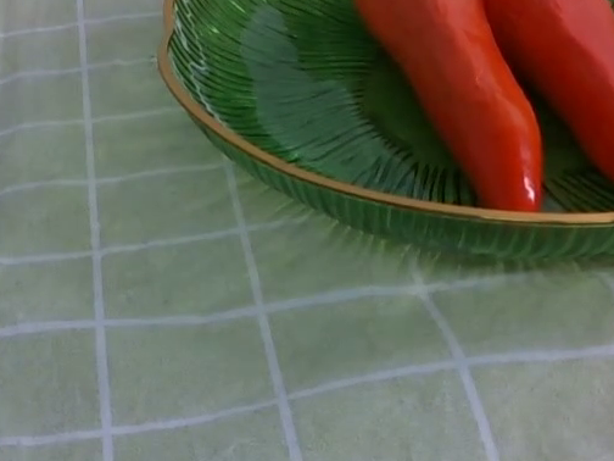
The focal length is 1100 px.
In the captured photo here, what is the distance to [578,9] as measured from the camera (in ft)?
1.256

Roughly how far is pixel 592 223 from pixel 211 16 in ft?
0.606

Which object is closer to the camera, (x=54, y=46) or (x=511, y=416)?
(x=511, y=416)

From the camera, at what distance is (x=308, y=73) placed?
1.389 feet

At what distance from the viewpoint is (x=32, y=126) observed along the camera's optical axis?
1.339ft

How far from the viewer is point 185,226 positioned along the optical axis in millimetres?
357

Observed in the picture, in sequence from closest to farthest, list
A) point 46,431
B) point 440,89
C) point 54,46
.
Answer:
point 46,431 → point 440,89 → point 54,46

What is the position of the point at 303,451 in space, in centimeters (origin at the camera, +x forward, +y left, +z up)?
(27.8, 0.1, -5.6)

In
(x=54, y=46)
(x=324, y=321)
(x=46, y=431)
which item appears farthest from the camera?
(x=54, y=46)

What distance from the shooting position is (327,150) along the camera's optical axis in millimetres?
384

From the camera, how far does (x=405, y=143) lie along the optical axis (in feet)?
1.273

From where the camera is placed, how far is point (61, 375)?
0.993ft

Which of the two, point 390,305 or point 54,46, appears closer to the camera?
point 390,305

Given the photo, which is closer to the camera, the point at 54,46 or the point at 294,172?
the point at 294,172

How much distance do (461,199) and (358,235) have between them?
36 mm

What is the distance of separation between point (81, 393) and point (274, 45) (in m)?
0.187

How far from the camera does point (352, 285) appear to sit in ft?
1.081

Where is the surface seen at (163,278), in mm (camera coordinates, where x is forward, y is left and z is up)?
(335, 44, -15)

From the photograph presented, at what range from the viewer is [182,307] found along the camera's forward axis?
1.065 ft

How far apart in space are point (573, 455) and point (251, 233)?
12.4cm

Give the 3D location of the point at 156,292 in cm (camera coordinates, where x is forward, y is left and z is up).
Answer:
(33.0, 4.5, -1.8)

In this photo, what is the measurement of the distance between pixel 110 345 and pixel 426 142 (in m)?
0.137

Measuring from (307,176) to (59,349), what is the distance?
8.7 centimetres
